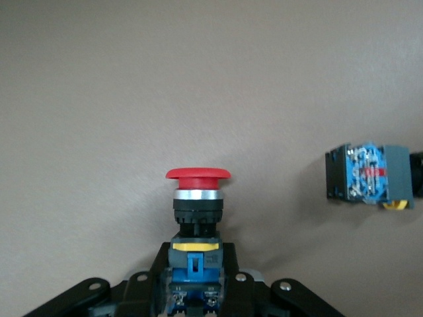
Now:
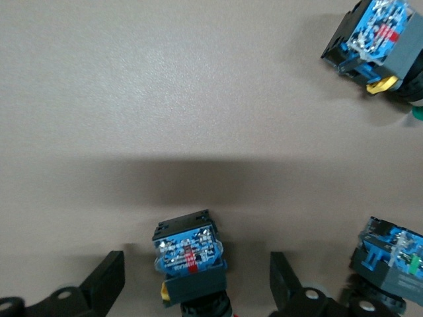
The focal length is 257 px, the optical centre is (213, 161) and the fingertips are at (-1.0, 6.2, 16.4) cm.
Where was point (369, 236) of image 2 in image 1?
out of view
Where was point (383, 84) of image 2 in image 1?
[397, 205]
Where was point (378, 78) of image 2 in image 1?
[390, 203]
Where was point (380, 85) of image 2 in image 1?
[395, 207]
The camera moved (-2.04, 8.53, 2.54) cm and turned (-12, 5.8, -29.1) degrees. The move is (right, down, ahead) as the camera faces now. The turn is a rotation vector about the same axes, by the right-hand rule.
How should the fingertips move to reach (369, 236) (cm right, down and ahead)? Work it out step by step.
Same point in image 1: out of view, so can't triangulate
Depth ~ 16.8 cm
Right of the camera = (x - centre x) * depth / focal length = (369 - 213) * 16.8 / 257 = 10.2 cm
Down from the camera = (y - centre y) * depth / focal length = (236 - 161) * 16.8 / 257 = 4.9 cm
Offset = (right, down, depth) - fingertips = (10.2, 4.9, 16.8) - (-1.0, 6.2, 16.4) = (11.2, -1.3, 0.4) cm
Between the fingers? no
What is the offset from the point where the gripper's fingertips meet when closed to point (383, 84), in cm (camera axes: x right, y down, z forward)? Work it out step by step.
Same point in image 1: (397, 205)
Lens distortion: small
Corrected for the turn = (397, 205) rotated by (12, -5.8, 29.1) degrees = (327, 221)
Shift in y = 221 - 84 = 137 px
Pixels from centre = 221 - 161 = 60 px
Depth = (focal length * move down - pixels from centre * move ahead) / shift = (257 * 8.53 - 60 * 2.54) / 137 = (2192.21 - 152.4) / 137 = 2039.81 / 137 = 14.9 cm
Right of the camera = (x - centre x) * depth / focal length = (383 - 213) * 14.9 / 257 = 9.9 cm
Down from the camera = (y - centre y) * depth / focal length = (84 - 161) * 14.9 / 257 = -4.5 cm
Offset = (right, down, depth) - fingertips = (9.9, -4.5, 14.9) - (-1.0, 6.2, 16.4) = (10.9, -10.7, -1.5) cm
Between the fingers? no
